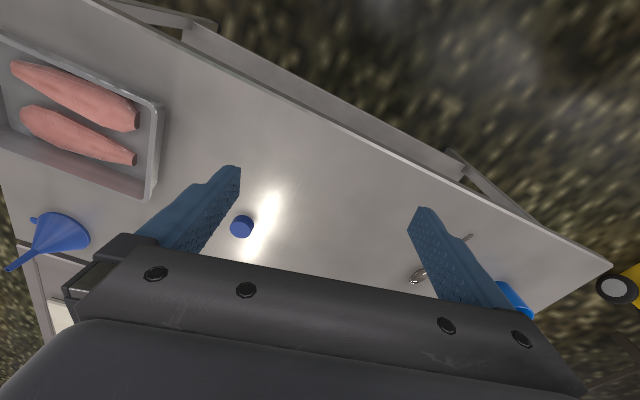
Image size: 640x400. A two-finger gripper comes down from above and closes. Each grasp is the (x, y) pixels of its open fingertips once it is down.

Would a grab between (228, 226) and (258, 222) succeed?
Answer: Yes

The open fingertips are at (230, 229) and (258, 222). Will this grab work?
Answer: Yes

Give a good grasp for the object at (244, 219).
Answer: [[228, 217], [256, 230]]

